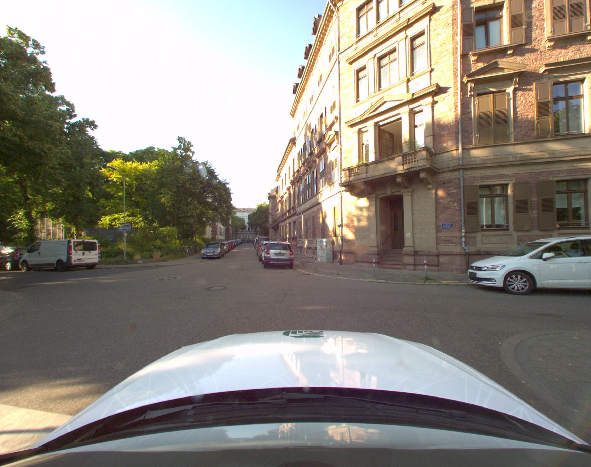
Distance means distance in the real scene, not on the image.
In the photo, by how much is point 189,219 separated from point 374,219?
24821 millimetres

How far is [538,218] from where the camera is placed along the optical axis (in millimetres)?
10005

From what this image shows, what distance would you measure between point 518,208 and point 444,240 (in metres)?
2.99

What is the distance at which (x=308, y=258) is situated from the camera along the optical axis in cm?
2107

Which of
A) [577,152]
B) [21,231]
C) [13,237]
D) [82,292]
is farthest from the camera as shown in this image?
[13,237]

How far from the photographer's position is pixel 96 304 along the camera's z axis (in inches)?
259

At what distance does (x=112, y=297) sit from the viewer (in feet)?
24.1

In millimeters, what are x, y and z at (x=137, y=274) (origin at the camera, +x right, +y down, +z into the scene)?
(-7942, 2052, 12656)

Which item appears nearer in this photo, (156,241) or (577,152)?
(577,152)

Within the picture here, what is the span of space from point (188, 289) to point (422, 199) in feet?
35.7

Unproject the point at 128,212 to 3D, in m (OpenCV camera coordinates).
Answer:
(-25.02, -3.12, 37.97)

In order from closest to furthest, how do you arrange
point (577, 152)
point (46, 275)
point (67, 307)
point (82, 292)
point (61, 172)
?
point (67, 307)
point (82, 292)
point (577, 152)
point (61, 172)
point (46, 275)

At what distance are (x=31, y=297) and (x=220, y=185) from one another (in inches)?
958

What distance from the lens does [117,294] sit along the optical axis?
25.5ft

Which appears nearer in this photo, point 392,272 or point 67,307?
point 67,307

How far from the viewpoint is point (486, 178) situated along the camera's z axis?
10599 millimetres

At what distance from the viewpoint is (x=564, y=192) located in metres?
9.99

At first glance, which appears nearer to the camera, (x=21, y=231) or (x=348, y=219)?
(x=348, y=219)

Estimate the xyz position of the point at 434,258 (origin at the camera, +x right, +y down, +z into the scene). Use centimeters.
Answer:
(648, 117, 1142)

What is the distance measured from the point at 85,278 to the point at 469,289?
52.6ft

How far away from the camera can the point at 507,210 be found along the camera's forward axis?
10.5 m

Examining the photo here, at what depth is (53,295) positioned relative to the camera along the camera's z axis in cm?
819

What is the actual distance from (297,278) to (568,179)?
11.7m
